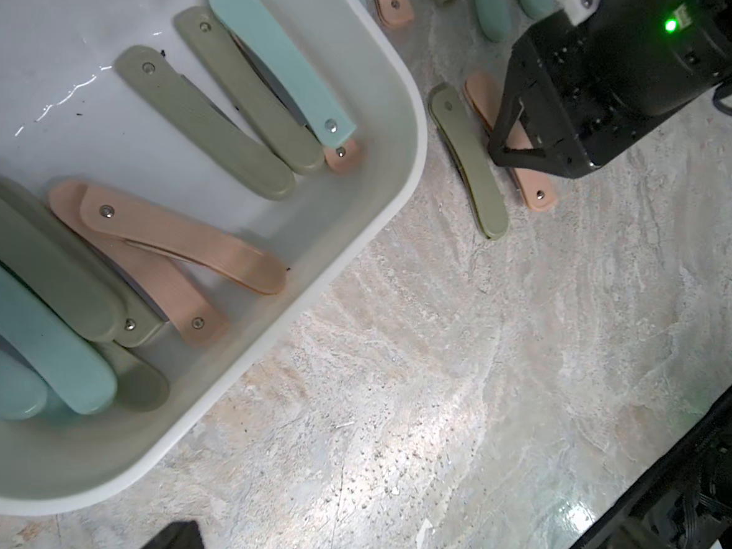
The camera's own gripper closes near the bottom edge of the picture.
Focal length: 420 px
forward distance from the gripper tips along the approach axis to the pink knife at pixel [533, 189] = 24.8 cm.
the pink knife at pixel [533, 189] side-to-side offset relative to the gripper = 9.8 cm to the right.
Image-frame vertical shift to point the jaws at the pink knife at pixel [533, 189] = Up.
